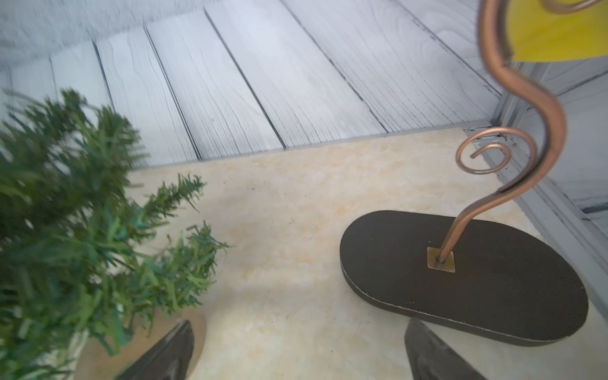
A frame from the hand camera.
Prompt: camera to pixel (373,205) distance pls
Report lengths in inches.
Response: 12.2 inches

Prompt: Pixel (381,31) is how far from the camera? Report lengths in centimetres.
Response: 33.5 centimetres

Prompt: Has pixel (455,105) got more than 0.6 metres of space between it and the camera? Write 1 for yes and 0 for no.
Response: 0

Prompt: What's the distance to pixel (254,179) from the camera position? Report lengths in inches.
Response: 16.4 inches

